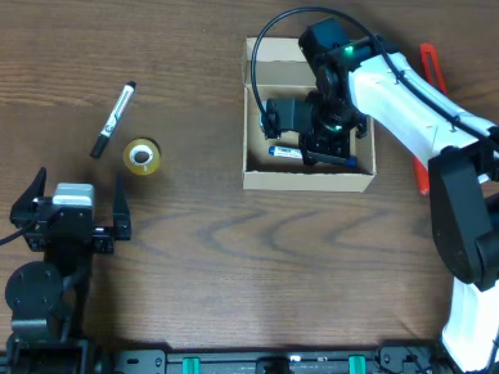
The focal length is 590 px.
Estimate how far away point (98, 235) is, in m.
0.694
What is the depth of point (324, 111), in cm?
77.5
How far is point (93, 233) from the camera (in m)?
0.695
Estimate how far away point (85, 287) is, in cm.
68.1
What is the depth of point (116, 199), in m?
0.729
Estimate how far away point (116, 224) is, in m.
0.727
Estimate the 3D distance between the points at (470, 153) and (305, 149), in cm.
31.2
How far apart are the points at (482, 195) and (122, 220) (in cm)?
42.4
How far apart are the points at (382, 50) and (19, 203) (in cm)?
45.6
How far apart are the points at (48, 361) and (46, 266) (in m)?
0.109
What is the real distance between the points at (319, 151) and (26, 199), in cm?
38.0
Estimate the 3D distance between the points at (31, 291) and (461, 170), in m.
0.426
